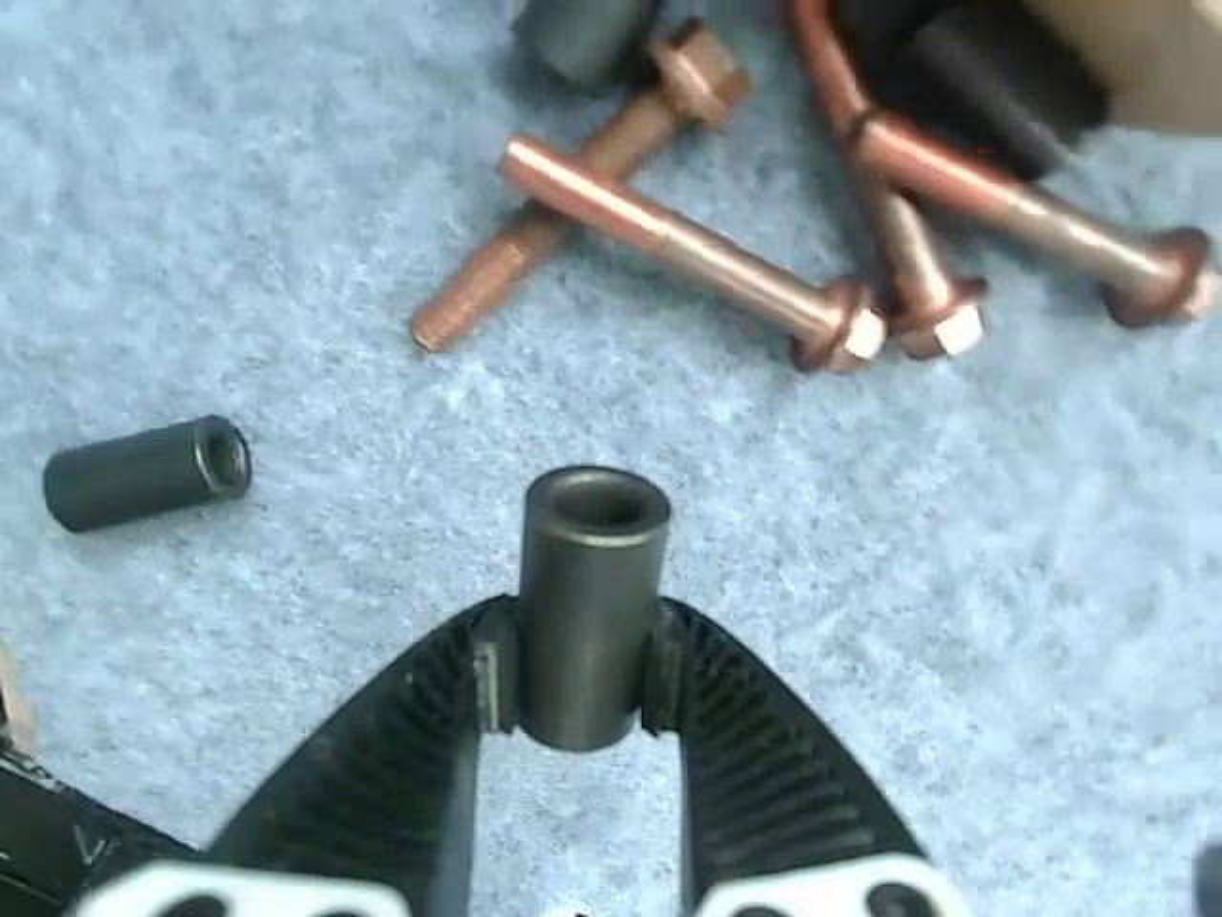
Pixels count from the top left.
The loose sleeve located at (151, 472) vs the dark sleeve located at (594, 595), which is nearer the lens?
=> Of the loose sleeve located at (151, 472) and the dark sleeve located at (594, 595), the camera is closer to the dark sleeve.
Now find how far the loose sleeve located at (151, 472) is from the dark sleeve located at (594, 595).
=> In the real scene, the dark sleeve located at (594, 595) and the loose sleeve located at (151, 472) are separated by 4 inches, point to point.
